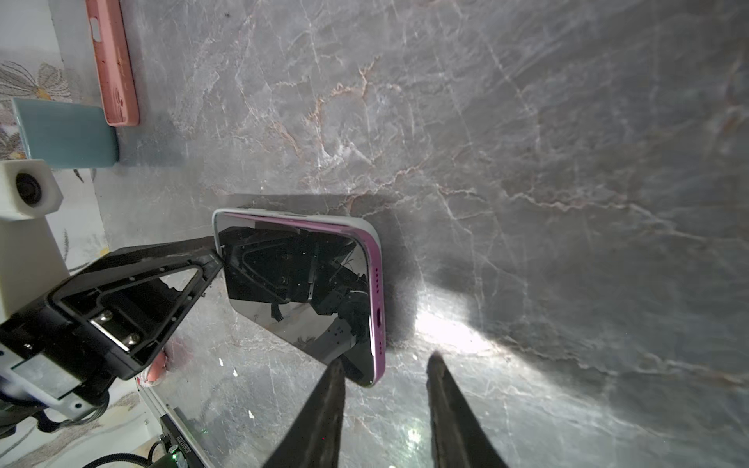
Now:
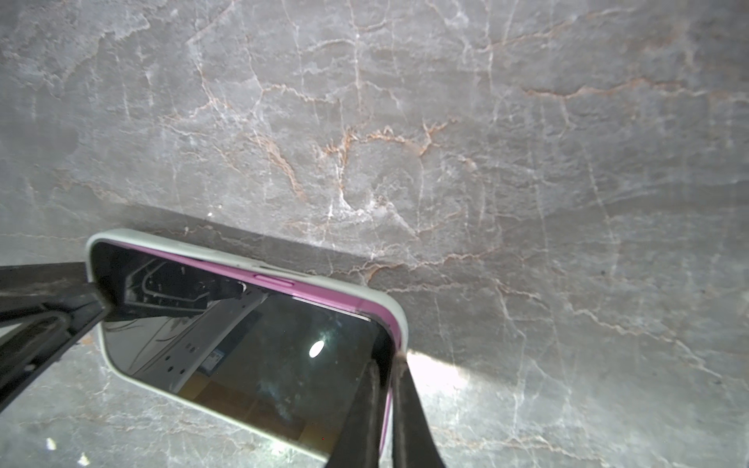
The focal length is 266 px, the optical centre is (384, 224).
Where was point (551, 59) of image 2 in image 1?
out of view
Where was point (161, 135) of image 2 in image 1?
[233, 143]
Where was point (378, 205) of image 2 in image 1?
[344, 147]
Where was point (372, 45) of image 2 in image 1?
[319, 26]
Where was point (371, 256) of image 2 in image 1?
[348, 190]
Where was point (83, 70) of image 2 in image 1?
[200, 118]
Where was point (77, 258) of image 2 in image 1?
[210, 234]
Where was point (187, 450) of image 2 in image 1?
[278, 363]
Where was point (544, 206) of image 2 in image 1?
[459, 102]
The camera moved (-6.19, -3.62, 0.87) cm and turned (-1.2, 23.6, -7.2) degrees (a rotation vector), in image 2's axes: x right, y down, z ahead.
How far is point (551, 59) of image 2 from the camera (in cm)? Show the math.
Same point in image 1: out of view, so can't triangulate
Depth ≈ 8.2 cm
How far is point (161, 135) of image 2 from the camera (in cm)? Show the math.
Same point in image 1: (233, 143)
Lens distortion: small
Corrected for the turn = (233, 143) rotated by (1.2, -23.6, 7.2) degrees = (47, 64)
Disparity in x = 47 - 161 = -114 px
Pixels from centre = 47 - 384 = -337 px
Depth = (focal length · move right - pixels from centre · move ahead) / disparity = (266 · (-6.19) - (-337) · 0.87) / (-114) = (-1646.54 - (-293.19)) / (-114) = -1353.35 / (-114) = 11.9 cm
